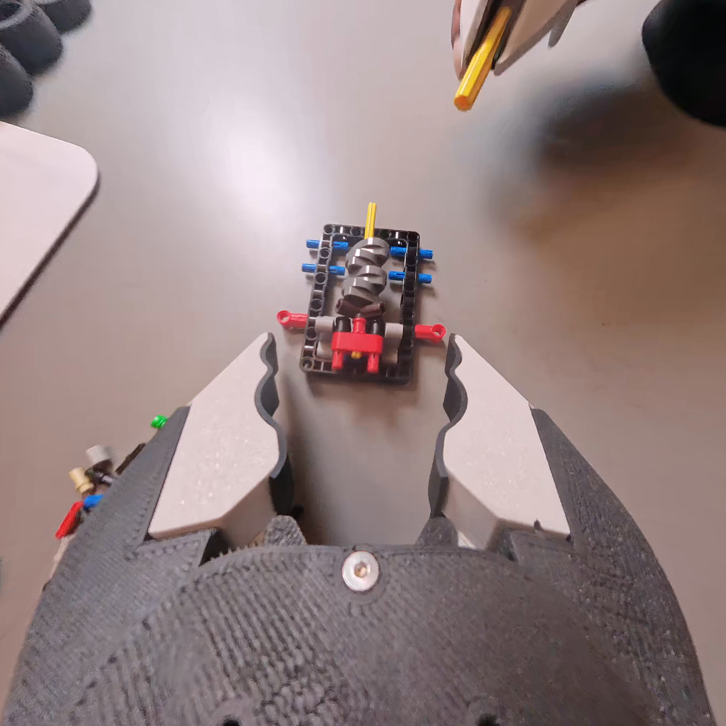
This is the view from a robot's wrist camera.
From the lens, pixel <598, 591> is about 0.051 meters away.
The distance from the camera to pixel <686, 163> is 0.197 meters.
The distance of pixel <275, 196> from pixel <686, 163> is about 0.265 meters.
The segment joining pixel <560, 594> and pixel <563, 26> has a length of 0.210 meters.
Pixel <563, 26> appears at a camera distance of 0.133 meters.
